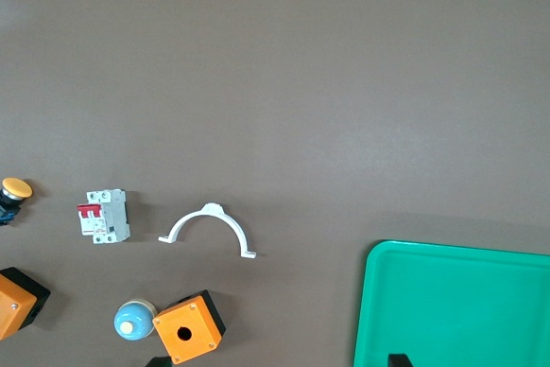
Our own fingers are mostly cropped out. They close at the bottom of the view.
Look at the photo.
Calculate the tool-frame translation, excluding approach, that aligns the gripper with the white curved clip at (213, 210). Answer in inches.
It's 4.9in left and 1.6in up in the gripper's frame.
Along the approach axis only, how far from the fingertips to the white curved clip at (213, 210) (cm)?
About 40.2cm along the axis.
